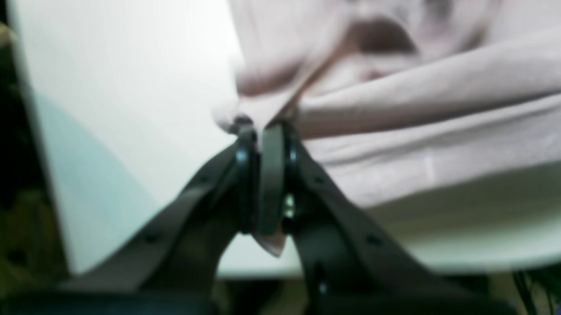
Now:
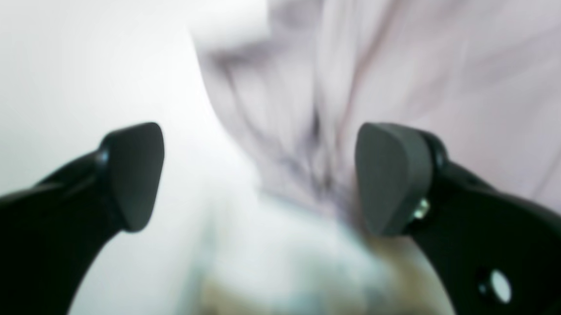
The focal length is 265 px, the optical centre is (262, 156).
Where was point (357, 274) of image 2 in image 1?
out of view
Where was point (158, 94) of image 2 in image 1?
out of view
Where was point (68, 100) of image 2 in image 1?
out of view
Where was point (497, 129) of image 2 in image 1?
out of view
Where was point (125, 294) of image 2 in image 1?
[149, 7]
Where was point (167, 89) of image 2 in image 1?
out of view
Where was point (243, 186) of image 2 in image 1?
out of view
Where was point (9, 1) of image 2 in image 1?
out of view
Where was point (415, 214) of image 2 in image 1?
on the gripper
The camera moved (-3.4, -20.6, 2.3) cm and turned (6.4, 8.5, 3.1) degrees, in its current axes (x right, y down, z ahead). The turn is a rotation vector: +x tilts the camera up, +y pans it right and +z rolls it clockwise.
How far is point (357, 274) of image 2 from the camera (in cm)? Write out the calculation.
In image 1: out of view, so can't triangulate
Depth by eye: about 17.9 cm
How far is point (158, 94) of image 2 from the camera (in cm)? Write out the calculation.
In image 1: out of view, so can't triangulate
Depth by eye: about 20.7 cm
